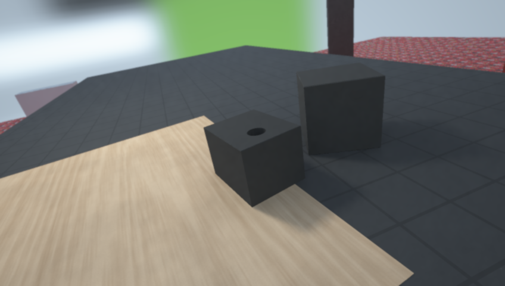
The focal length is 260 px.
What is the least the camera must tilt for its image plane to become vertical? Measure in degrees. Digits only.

25

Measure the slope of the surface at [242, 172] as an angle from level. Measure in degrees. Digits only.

89

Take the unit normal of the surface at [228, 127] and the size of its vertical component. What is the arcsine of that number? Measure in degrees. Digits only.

90

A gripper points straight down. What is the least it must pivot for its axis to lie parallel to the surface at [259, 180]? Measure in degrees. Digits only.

0

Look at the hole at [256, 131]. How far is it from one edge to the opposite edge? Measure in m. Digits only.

0.018

